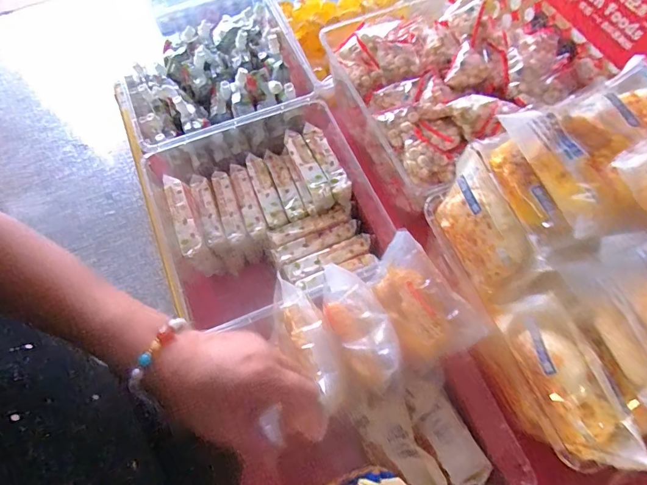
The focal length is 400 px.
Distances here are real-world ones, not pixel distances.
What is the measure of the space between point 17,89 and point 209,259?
5.294ft

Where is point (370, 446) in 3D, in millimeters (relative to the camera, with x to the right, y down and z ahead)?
(59, 256, 497)

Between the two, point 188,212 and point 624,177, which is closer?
point 624,177

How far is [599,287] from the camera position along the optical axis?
31.9 cm

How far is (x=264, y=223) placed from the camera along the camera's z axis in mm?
624

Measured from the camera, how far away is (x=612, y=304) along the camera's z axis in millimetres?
311

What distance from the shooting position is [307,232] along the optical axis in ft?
2.05

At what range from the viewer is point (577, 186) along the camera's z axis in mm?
326

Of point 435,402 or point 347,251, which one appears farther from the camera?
point 347,251

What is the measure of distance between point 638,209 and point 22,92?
2.06 m

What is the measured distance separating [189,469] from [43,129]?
178.5cm

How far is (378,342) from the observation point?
1.349 feet

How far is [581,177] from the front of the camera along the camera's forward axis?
12.90 inches

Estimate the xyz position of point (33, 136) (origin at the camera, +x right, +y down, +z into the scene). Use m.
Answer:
(-1.169, -0.427, 1.599)

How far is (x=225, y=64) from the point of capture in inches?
29.19

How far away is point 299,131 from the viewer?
2.173 ft

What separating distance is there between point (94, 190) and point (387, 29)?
139.5cm

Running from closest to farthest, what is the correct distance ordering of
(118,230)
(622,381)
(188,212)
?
1. (622,381)
2. (188,212)
3. (118,230)

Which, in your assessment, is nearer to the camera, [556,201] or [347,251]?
[556,201]

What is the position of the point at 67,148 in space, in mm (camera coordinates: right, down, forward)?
(-1026, -378, 1590)

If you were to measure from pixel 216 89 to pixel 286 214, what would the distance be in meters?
0.28

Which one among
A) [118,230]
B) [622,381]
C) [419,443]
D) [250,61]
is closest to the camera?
[622,381]

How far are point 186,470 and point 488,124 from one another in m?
0.48
